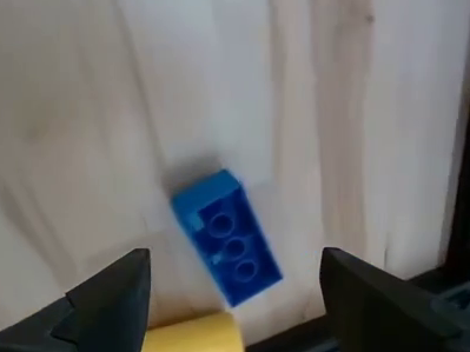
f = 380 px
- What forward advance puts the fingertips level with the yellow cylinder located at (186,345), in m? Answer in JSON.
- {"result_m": 0.066}
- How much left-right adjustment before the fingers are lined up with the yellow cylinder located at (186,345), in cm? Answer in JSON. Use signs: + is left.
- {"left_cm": 1.6}
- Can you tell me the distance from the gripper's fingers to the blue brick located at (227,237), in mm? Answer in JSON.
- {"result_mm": 71}
